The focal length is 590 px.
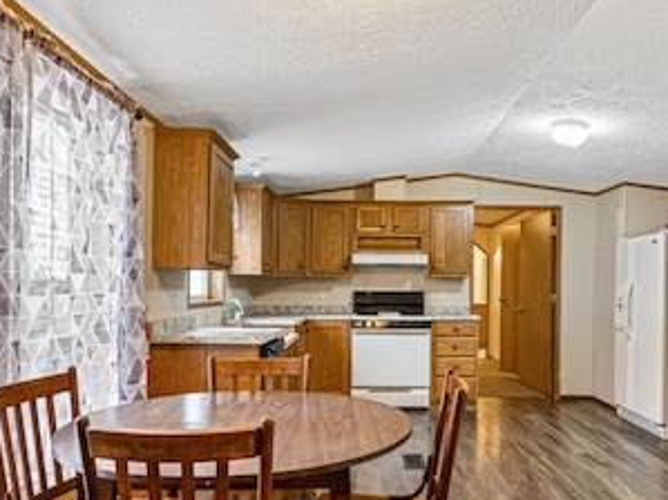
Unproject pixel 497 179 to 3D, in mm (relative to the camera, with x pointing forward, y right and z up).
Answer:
(6281, 1752, 732)

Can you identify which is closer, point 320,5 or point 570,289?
point 320,5

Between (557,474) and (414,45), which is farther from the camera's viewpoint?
(557,474)

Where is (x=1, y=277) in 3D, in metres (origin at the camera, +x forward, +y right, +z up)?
(1.93, -1.05, -0.10)

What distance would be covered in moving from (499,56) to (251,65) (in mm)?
1251

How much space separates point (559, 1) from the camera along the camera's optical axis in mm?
2488

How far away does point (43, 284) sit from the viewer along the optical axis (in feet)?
7.44

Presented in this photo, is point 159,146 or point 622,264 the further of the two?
point 622,264

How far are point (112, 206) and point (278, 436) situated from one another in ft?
5.30

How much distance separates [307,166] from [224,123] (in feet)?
5.04

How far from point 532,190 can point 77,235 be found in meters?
5.01

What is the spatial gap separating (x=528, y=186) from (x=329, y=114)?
3.26m

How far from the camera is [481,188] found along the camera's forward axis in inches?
249

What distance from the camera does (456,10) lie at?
251 cm

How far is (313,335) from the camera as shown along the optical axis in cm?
577

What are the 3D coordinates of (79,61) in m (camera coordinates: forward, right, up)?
(2.62, -1.07, 0.79)

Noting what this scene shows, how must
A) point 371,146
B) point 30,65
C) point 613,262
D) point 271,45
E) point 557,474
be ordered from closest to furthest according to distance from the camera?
point 30,65 → point 271,45 → point 557,474 → point 371,146 → point 613,262

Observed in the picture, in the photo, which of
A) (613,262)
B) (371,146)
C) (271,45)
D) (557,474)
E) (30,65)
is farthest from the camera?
(613,262)

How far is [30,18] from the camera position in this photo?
2.28 m

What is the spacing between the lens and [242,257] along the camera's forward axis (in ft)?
18.1

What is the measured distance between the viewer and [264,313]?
20.9 feet

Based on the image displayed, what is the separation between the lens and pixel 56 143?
239cm

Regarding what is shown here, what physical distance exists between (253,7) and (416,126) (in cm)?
212
